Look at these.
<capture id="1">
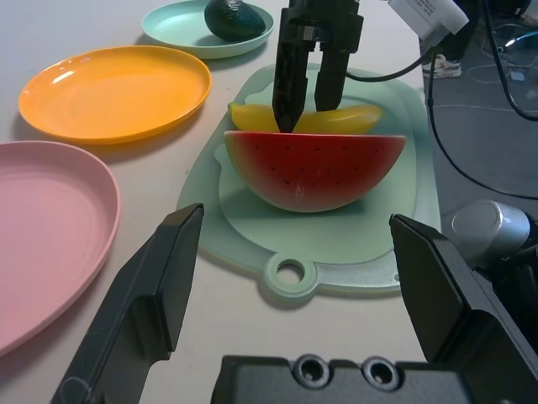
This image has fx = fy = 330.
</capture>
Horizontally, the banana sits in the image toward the right.
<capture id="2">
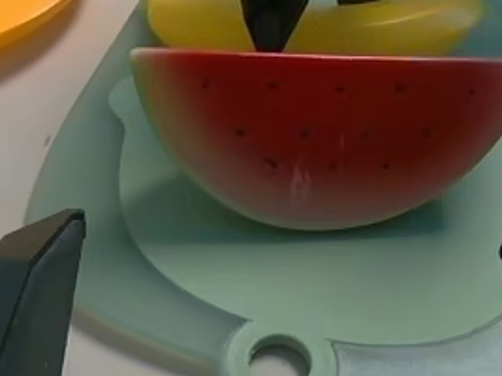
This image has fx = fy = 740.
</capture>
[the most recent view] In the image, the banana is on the right.
